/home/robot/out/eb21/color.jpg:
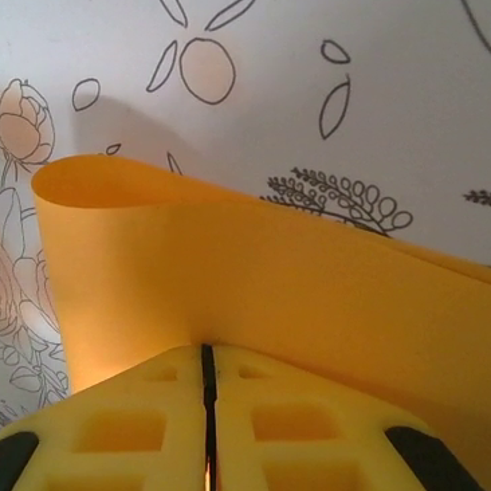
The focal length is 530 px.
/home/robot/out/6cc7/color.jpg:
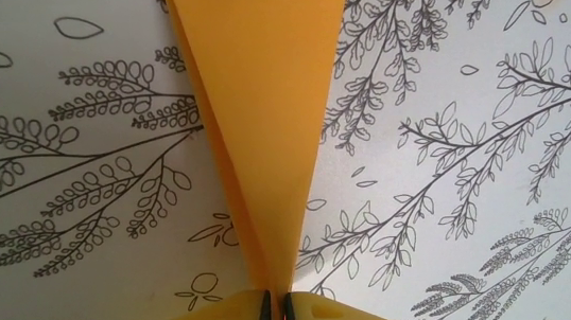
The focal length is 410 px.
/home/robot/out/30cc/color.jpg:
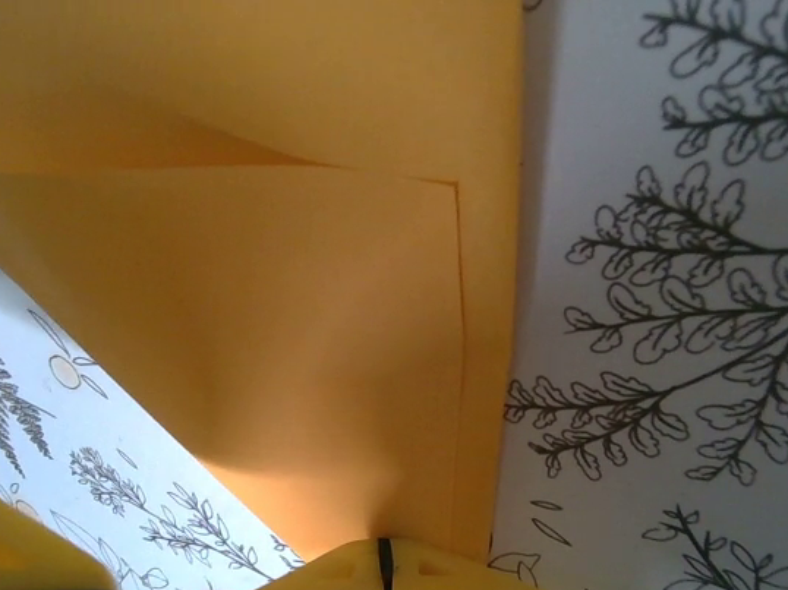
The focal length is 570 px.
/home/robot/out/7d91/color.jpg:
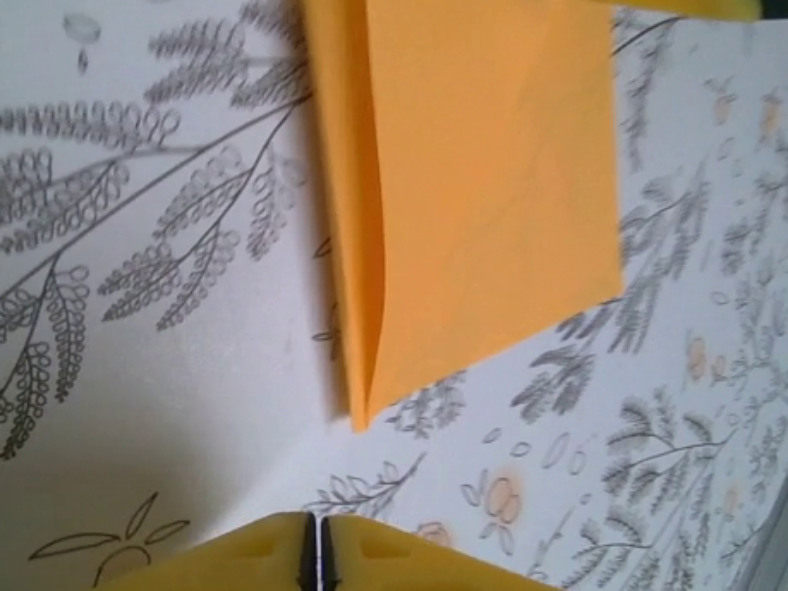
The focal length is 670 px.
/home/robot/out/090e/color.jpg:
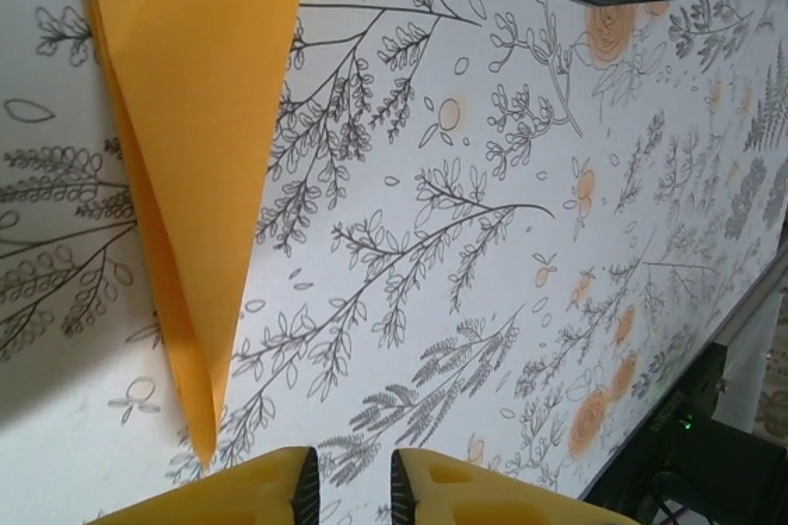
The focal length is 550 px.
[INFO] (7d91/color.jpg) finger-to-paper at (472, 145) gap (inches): 3.2
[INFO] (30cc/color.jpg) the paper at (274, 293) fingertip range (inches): 1.9
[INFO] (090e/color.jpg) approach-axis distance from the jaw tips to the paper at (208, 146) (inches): 1.5
